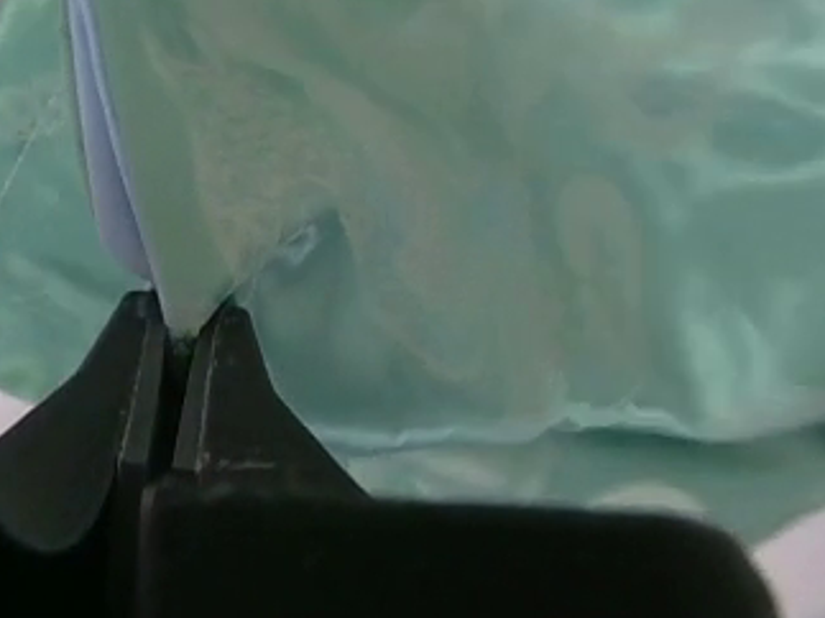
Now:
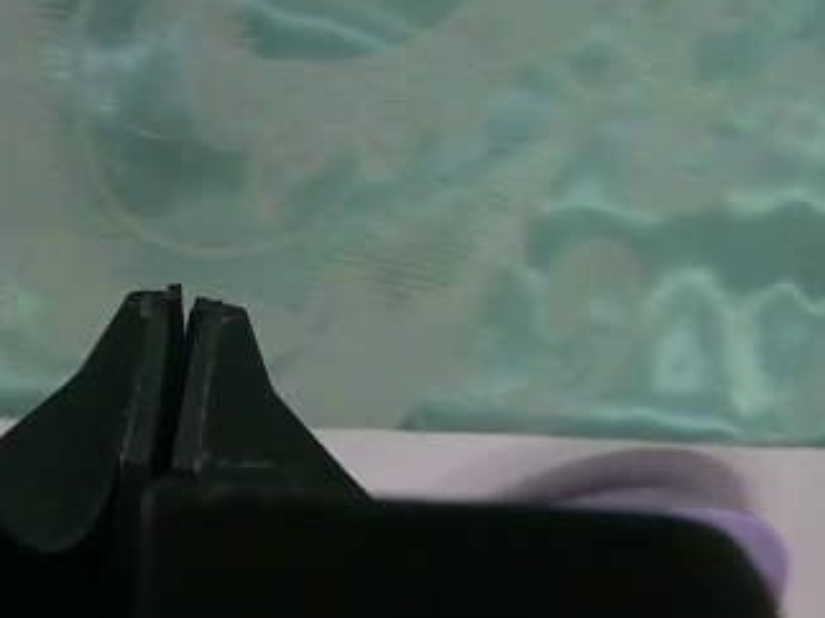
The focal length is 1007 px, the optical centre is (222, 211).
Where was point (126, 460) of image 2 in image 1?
on the gripper
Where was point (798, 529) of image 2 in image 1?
hidden
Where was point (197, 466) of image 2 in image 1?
on the gripper
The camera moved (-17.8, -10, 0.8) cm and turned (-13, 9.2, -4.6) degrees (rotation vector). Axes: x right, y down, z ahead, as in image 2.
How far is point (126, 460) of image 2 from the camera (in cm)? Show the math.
Match in image 1: it moves with the camera, so can't triangulate
Estimated depth ≈ 8.7 cm
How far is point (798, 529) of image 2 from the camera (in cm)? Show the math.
Match in image 1: hidden, so can't triangulate
Estimated depth ≈ 42.2 cm
